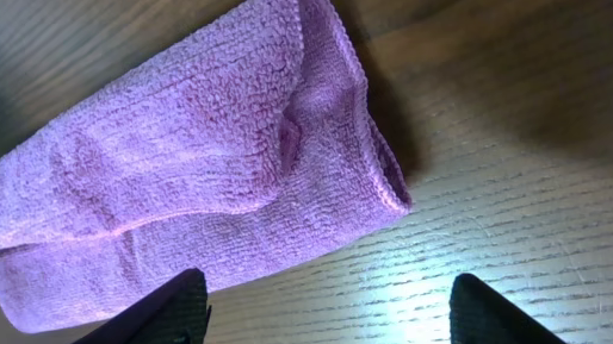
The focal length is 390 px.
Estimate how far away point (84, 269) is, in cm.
21.9
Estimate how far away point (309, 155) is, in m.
0.15
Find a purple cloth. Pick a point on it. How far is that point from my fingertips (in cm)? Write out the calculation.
Where the fingertips would meet: at (326, 302), depth ~ 9.5 cm
Purple cloth: at (217, 168), depth ~ 15.2 cm
Forward = object depth - fingertip depth = 15.2 - 9.5 = 5.7 cm
Right of the fingertips ~ -4.3 cm
Down from the fingertips ~ -3.2 cm
Straight-line distance = sqrt(forward**2 + right**2 + down**2) = sqrt(5.7**2 + (-4.3)**2 + (-3.2)**2) = 7.8 cm
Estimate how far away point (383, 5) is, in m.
0.14
